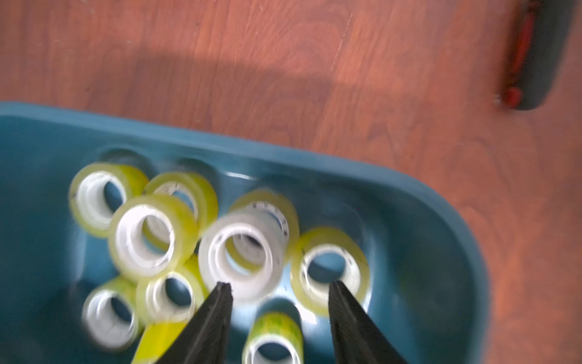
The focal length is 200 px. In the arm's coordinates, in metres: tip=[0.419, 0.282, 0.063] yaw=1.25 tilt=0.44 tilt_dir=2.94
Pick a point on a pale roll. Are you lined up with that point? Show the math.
Pale roll: pixel (242, 255)
Spot straight below the gripper: (287, 268)
Gap right in the picture ~ -0.028 m
Gap up in the picture ~ 0.005 m
Picture right, in the arm's axes = (cos(yaw), sin(yaw)) = (cos(1.25), sin(1.25)) = (0.315, 0.949)
Picture up, in the arm's axes = (-sin(yaw), cos(yaw)) = (-0.949, 0.315)
Move = gap right * picture right + gap up * picture up = -0.028 * (0.315, 0.949) + 0.005 * (-0.949, 0.315) = (-0.014, -0.025) m
Goal = tip + move = (0.419, 0.282) + (-0.014, -0.025) = (0.405, 0.257) m
Distance to move = sqrt((-0.014)**2 + (-0.025)**2) = 0.029 m
Lined up (within 0.02 m)? 0.029 >= 0.02, so no
